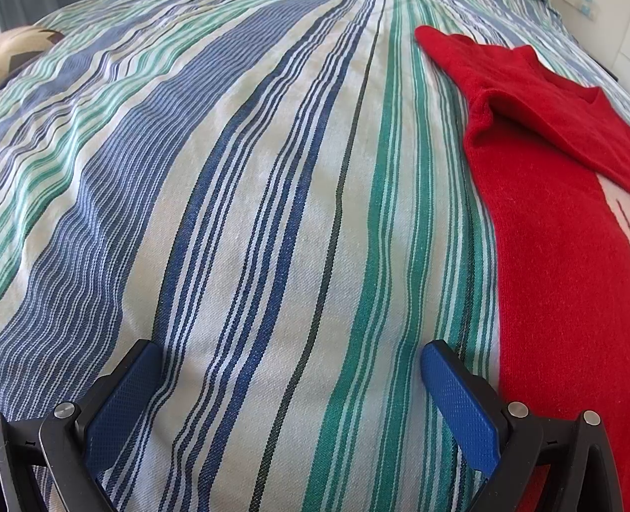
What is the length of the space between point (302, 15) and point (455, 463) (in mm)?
352

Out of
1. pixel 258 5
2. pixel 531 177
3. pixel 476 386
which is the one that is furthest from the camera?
pixel 258 5

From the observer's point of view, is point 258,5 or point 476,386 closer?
point 476,386

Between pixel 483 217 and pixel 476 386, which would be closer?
pixel 476 386

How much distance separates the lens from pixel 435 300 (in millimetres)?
96

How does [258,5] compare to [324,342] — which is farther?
[258,5]

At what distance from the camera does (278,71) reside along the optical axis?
0.546 feet

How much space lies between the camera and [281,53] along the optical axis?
182mm

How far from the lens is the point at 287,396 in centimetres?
7.8

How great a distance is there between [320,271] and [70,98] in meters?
0.250

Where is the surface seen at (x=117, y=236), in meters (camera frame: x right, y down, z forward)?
(-0.074, -0.008, 0.099)

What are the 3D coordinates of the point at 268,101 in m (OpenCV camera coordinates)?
(-0.023, -0.081, 0.146)

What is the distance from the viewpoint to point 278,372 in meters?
0.081

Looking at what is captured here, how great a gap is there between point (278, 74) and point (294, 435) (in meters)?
0.183

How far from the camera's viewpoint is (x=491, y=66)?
20.2 centimetres

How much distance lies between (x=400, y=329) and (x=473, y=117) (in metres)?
0.137

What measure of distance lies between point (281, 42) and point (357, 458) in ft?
0.835

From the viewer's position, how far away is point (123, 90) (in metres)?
0.159

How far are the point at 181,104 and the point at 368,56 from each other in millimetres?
138

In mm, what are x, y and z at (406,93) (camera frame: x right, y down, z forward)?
(58, -100, 166)

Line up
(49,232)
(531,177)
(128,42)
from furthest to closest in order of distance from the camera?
(128,42), (531,177), (49,232)

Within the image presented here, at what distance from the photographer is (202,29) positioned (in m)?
0.214

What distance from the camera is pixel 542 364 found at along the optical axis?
0.268 ft
